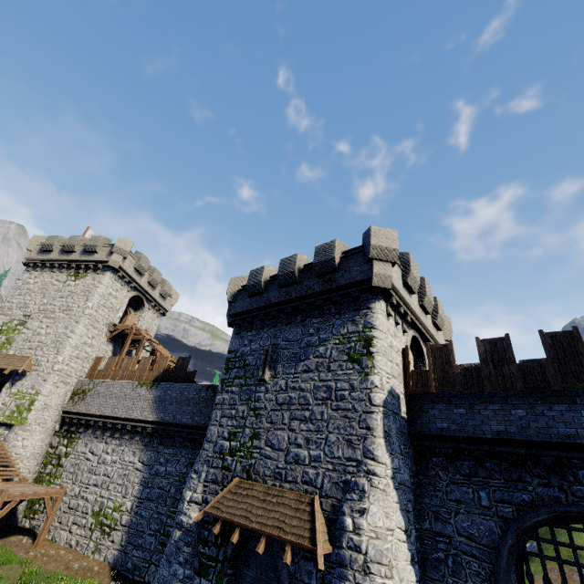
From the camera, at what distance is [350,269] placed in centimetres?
1426

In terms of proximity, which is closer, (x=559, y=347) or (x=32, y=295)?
(x=559, y=347)

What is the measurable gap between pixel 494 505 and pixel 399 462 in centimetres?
343

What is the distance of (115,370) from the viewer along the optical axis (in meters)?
24.6

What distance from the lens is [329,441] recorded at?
11297mm

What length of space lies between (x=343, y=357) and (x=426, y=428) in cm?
434

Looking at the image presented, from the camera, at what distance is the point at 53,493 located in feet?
57.9

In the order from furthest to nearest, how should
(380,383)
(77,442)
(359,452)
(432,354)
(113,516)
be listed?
(77,442) → (113,516) → (432,354) → (380,383) → (359,452)

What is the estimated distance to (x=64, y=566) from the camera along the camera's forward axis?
15906 mm

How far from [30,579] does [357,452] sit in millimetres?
17819

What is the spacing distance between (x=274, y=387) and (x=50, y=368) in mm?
20238

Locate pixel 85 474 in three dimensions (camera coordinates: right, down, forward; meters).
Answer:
(-14.27, 12.57, 20.16)

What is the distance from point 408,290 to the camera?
15281mm

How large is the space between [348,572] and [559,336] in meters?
10.6

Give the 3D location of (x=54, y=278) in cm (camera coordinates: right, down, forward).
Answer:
(-2288, -127, 2811)

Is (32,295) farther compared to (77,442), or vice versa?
(32,295)

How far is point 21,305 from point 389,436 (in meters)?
33.0

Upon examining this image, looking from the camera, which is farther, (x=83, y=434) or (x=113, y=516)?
(x=83, y=434)

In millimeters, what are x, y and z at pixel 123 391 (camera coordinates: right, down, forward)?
(-12729, 7555, 22078)

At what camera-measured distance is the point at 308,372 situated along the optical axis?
13445 millimetres

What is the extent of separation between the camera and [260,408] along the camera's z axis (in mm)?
14188

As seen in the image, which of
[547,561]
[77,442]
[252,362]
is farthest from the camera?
[547,561]

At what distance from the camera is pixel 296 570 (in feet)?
32.4
